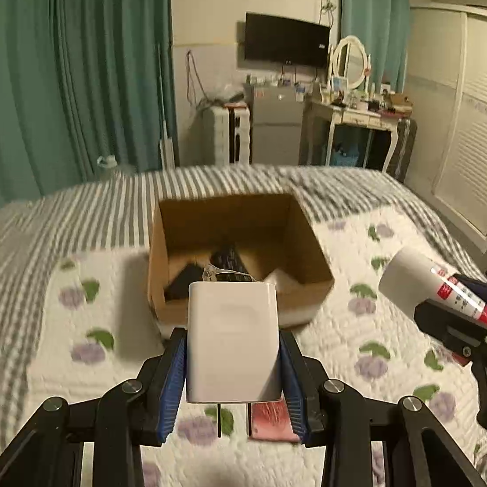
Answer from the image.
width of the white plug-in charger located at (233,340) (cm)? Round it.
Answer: 4 cm
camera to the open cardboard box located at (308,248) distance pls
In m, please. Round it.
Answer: 0.38 m
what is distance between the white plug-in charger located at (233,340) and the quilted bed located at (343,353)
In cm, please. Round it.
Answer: 30 cm
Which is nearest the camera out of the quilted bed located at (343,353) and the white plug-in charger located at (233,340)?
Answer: the white plug-in charger
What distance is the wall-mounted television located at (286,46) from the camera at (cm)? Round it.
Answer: 161 cm
